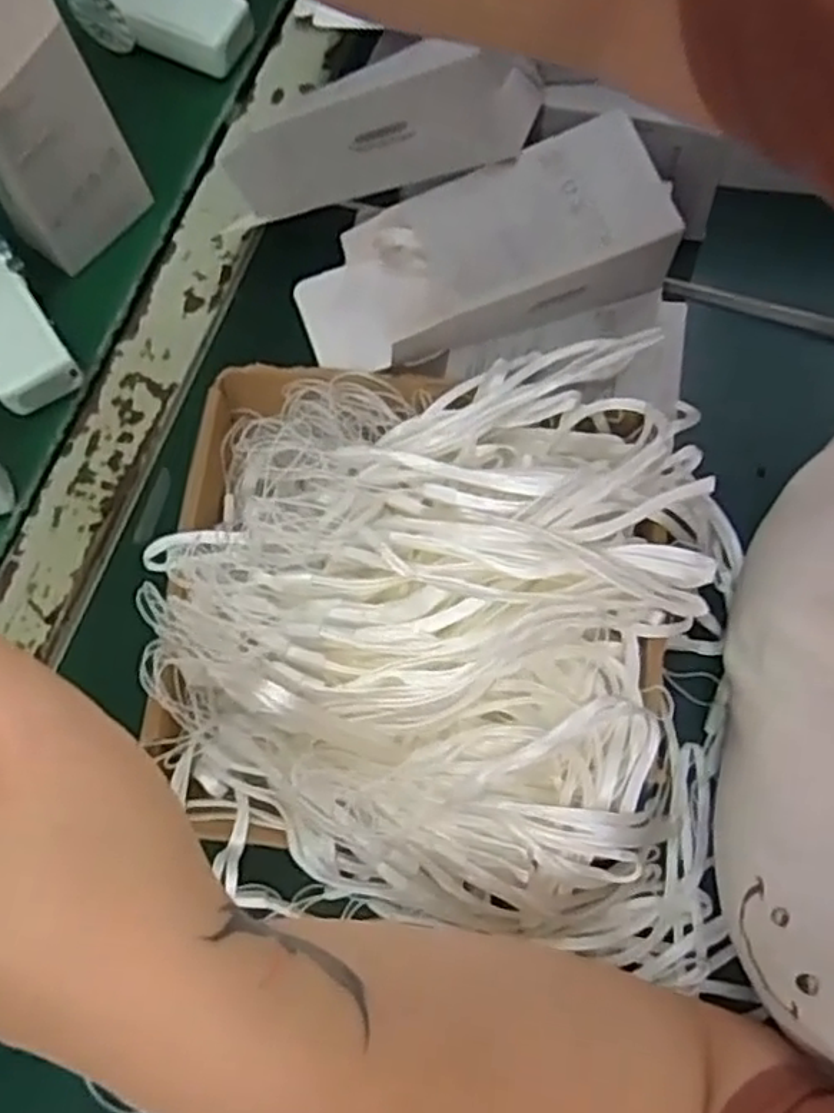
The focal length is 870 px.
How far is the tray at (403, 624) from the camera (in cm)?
34.5
